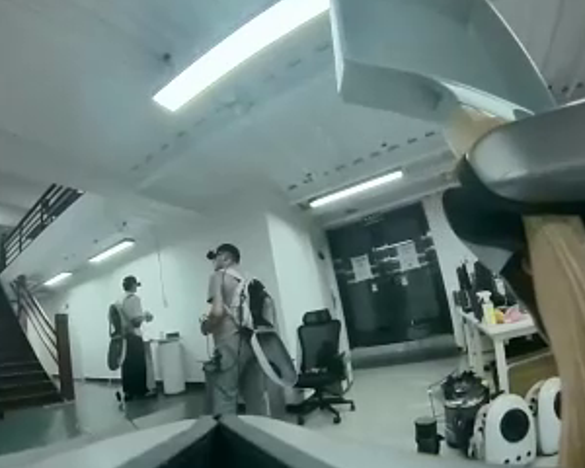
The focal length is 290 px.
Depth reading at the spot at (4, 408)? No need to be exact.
2.0 m.

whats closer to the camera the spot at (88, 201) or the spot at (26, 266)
The spot at (88, 201).

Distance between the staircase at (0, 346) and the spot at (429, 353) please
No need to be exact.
7.0 m.

